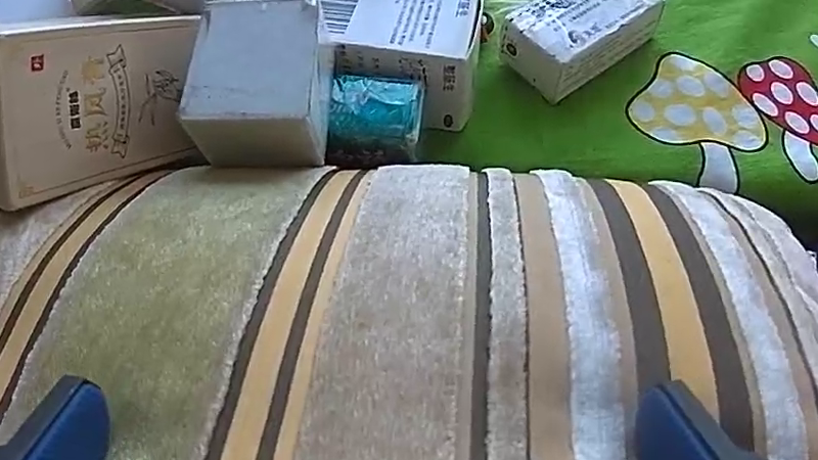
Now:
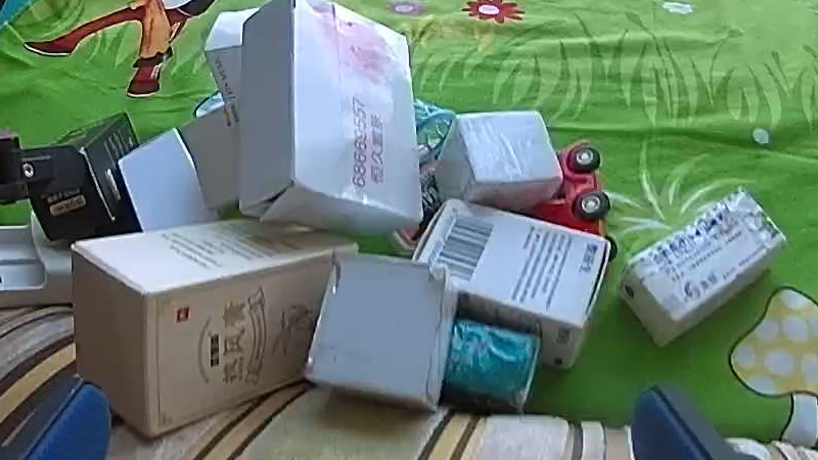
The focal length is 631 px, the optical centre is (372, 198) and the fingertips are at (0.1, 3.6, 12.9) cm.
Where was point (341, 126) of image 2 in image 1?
out of view
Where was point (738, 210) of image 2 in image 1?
out of view
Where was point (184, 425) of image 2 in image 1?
[49, 200]
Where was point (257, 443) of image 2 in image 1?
[129, 208]
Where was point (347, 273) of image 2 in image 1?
[216, 18]
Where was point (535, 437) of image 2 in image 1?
[434, 170]
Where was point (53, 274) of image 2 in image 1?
out of view
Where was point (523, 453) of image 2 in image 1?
[423, 180]
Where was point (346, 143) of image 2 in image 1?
out of view
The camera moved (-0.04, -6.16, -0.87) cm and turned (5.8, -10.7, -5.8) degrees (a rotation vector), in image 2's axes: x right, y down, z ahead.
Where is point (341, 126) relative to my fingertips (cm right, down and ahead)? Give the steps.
Same point in image 1: out of view, so can't triangulate
Estimated depth ≈ 23.1 cm
Right of the camera = (x - centre x) * depth / focal length = (341 - 372) * 23.1 / 631 = -1.1 cm
Down from the camera = (y - centre y) * depth / focal length = (126 - 198) * 23.1 / 631 = -2.6 cm
From the fingertips = (right, down, depth) - fingertips = (-1.1, -2.6, 23.1) - (0.1, 3.6, 12.9) = (-1.2, -6.2, 10.2) cm
Between the fingers? no
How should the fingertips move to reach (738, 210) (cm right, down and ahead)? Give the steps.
Same point in image 1: out of view, so can't triangulate
Estimated depth ≈ 24.1 cm
Right of the camera ≈ 15.9 cm
Down from the camera ≈ 0.5 cm
From the fingertips = (right, down, depth) - fingertips = (15.9, 0.5, 24.1) - (0.1, 3.6, 12.9) = (15.8, -3.1, 11.2) cm
Between the fingers? no
